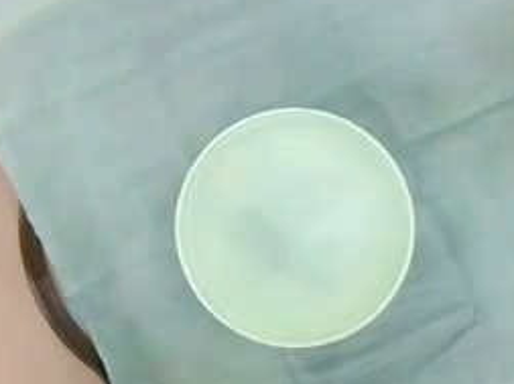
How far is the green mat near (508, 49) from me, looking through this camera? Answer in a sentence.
The depth of the green mat is 38.1 cm.

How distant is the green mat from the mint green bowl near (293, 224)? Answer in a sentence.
The actual distance between the mint green bowl and the green mat is close to 15.0 cm.

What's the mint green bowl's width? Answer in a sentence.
Width-wise, the mint green bowl comes in at 11.6 cm.

